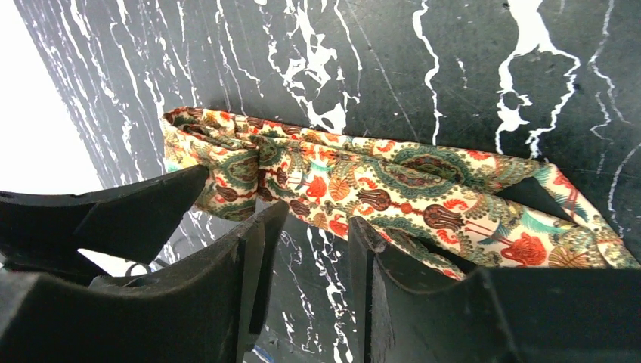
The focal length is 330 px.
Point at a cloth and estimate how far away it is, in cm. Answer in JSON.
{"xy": [419, 188], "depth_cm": 15.3}
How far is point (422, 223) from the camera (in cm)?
15.7
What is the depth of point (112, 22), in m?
0.315
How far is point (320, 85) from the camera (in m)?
0.180
